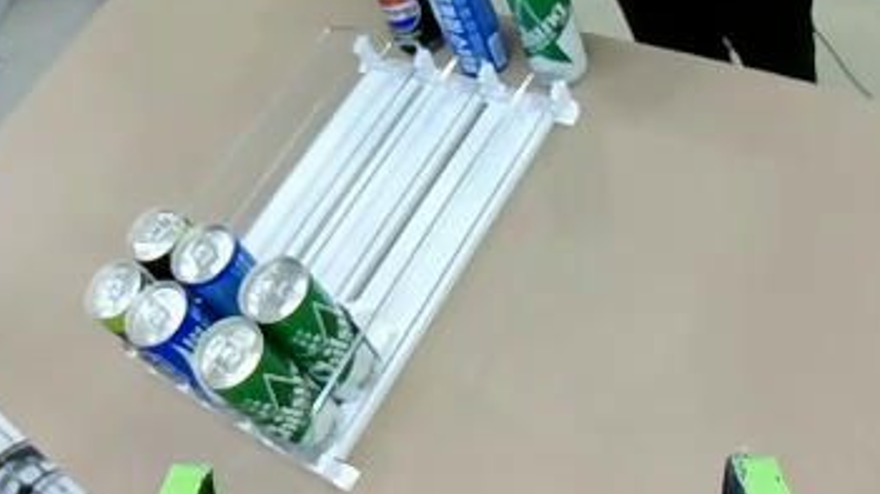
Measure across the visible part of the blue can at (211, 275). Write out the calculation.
Physical size ≈ 4.6 cm
Edges: (194, 293), (240, 247)
Size in pixels = √((240 − 194)² + (293 − 247)²) = 65 px
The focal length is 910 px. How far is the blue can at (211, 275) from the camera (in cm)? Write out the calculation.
Depth = focal length × physical size / size in pixels = 910 × 4.6 / 65 = 64.4 cm
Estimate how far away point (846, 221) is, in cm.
65.8
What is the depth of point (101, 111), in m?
0.999
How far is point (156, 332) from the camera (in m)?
0.594
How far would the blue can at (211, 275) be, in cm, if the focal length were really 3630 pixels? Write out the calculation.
Depth = focal length × physical size / size in pixels = 3630 × 4.6 / 65 = 256.9 cm
